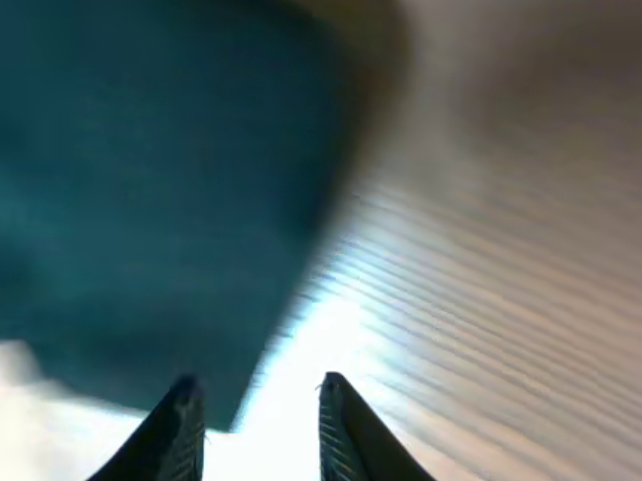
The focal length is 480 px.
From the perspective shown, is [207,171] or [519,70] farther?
[207,171]

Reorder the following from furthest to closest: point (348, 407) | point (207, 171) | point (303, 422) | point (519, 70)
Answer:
point (303, 422)
point (207, 171)
point (519, 70)
point (348, 407)

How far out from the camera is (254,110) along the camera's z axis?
0.16 meters

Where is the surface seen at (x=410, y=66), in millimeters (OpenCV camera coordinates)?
(28, -55, 157)

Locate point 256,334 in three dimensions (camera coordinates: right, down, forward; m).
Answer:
(-0.026, 0.037, 0.189)

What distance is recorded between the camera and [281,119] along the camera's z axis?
0.16 metres

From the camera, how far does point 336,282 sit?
0.18 meters

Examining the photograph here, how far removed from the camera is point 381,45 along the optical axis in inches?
6.16

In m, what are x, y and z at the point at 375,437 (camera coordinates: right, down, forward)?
(0.007, 0.028, 0.070)

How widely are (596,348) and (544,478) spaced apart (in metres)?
0.05

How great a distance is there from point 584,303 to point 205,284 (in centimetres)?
13.1

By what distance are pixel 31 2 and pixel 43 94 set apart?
0.107 feet

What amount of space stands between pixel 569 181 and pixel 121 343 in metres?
0.18

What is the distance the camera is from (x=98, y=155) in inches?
6.94

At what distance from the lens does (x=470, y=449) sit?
18.7 cm

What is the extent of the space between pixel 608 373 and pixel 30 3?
0.24 meters

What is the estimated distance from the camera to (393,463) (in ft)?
0.21

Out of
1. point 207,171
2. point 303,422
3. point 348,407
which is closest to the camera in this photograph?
point 348,407

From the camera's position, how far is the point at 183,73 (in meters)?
0.16

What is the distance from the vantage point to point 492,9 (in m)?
0.15

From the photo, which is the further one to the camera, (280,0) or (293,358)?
(293,358)

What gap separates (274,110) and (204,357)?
10.3cm

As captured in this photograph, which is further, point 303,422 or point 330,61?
point 303,422
